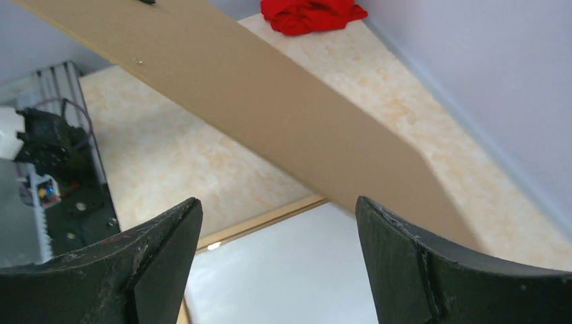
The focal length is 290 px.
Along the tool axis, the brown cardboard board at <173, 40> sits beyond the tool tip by 12.3 cm.
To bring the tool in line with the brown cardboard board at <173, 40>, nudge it left.
